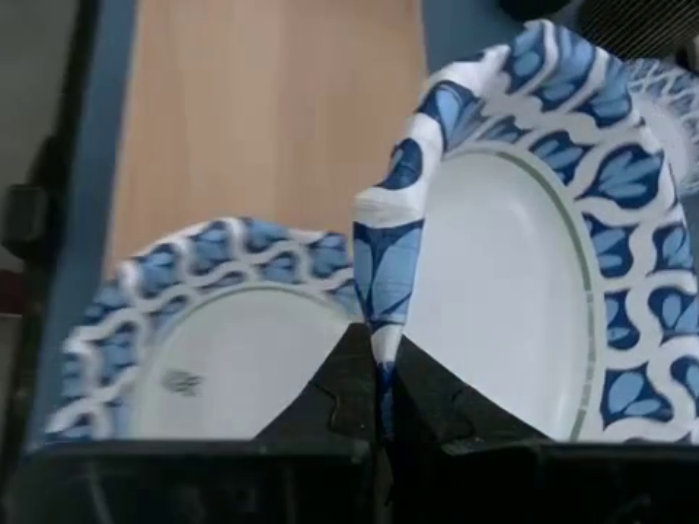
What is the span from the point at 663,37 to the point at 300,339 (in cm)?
60.9

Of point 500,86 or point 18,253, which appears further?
point 18,253

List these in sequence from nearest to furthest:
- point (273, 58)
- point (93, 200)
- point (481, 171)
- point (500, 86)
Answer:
point (500, 86) < point (481, 171) < point (273, 58) < point (93, 200)

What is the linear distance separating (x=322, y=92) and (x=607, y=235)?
207mm

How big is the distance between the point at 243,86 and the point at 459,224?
20.3 centimetres

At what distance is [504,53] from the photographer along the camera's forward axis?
0.408ft

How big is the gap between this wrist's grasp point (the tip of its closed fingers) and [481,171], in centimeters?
7.5

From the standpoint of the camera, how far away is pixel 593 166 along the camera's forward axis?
163 millimetres

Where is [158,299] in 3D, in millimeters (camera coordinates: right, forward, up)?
(-84, 203, -16)

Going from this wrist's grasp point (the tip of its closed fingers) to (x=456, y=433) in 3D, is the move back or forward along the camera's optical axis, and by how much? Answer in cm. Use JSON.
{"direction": "back", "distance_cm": 4.9}

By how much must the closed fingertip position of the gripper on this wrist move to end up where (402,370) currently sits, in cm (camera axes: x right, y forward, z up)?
(0.2, -3.0, 0.1)

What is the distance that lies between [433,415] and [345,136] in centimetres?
26.5

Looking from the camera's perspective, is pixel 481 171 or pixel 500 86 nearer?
pixel 500 86

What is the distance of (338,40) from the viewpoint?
1.077ft

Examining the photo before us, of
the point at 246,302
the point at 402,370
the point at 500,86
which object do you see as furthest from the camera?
the point at 246,302

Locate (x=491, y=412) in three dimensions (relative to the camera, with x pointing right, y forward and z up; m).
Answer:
(0.019, 0.065, -0.021)

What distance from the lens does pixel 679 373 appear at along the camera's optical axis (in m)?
0.16

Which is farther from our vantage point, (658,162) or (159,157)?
(159,157)

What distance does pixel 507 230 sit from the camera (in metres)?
0.16

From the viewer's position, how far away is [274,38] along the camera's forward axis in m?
0.31

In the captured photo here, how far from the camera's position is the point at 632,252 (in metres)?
0.17

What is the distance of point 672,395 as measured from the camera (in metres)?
0.16

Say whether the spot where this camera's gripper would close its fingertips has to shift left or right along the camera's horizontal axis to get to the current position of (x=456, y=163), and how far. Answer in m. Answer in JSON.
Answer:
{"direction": "right", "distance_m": 0.026}

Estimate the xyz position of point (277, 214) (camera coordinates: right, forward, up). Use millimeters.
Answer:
(-43, 279, 28)

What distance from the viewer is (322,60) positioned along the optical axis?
1.047 ft

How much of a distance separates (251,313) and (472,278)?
123mm

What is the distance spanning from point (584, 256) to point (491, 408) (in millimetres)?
126
